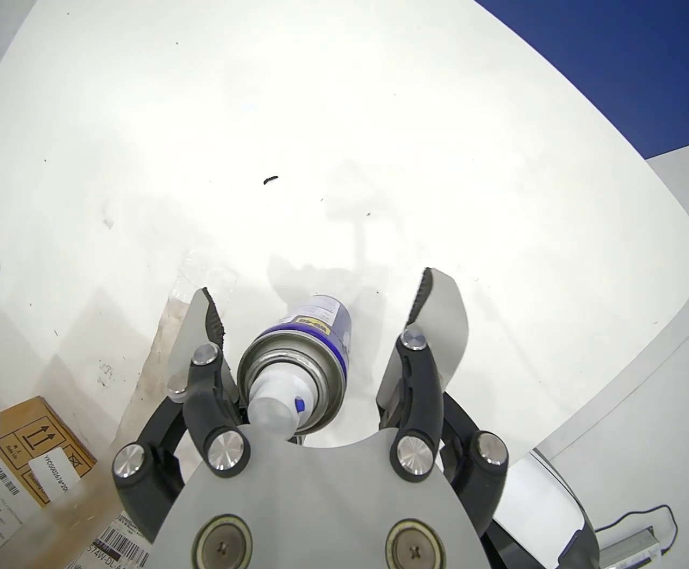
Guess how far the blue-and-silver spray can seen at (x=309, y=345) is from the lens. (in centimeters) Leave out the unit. 10
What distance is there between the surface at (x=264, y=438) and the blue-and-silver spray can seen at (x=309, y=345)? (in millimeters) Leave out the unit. 39
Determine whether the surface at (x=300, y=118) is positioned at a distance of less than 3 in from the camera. no
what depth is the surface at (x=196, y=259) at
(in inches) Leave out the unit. 8
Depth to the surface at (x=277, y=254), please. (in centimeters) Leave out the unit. 19
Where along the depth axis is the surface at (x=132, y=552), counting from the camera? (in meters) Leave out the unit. 0.20
